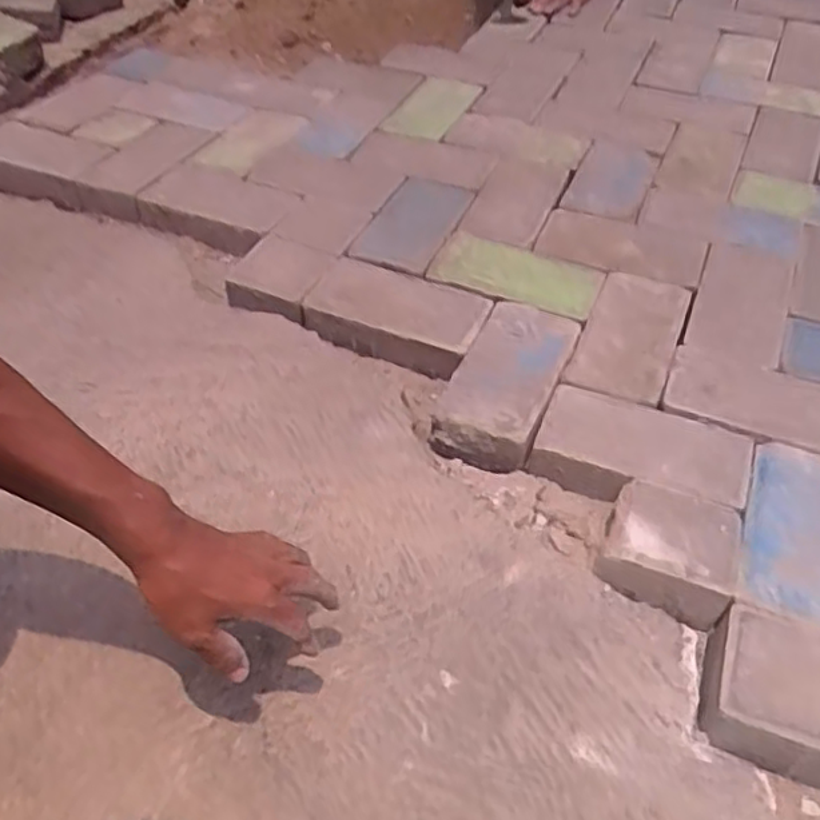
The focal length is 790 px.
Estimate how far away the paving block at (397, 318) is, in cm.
94.6
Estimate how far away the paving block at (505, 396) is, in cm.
87.4
